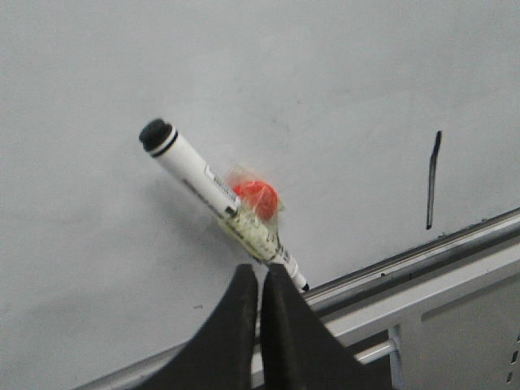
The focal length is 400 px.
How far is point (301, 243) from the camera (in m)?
0.250
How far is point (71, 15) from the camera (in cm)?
15.3
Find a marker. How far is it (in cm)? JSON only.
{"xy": [163, 142], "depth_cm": 16.4}
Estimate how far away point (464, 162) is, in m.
0.253
